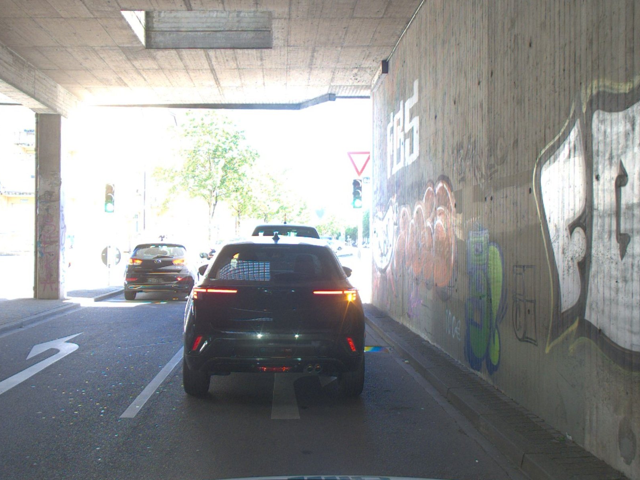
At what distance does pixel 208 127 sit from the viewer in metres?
52.9

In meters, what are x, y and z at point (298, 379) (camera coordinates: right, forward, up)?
(-0.19, 5.73, -1.18)

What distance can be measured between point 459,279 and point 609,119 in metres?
3.77

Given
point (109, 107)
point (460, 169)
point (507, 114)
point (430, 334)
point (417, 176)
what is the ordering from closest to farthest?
point (507, 114), point (460, 169), point (430, 334), point (417, 176), point (109, 107)

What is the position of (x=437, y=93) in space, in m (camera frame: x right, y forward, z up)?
(1.64, 9.07, 1.96)

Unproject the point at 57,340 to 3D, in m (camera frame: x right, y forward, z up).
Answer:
(-3.87, 9.44, -1.41)

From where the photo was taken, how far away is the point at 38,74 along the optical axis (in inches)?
513

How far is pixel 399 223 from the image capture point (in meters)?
11.8

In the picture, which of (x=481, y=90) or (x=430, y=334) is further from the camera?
(x=430, y=334)

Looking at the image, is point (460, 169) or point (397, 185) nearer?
point (460, 169)

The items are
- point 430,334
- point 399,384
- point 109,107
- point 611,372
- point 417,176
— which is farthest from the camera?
point 109,107

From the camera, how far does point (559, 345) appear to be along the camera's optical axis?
16.9 feet

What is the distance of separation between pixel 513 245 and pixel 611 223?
5.78ft

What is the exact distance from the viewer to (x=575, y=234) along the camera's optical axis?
194 inches

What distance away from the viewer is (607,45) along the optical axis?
176 inches

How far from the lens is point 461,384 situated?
22.0 feet

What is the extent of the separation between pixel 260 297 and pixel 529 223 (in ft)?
8.06

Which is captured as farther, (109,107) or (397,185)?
(109,107)

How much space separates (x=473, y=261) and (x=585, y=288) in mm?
2701

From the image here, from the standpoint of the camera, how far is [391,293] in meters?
12.6

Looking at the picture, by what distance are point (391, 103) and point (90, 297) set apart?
842 cm

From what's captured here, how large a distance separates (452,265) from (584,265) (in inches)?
140

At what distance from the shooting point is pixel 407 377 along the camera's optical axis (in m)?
7.24
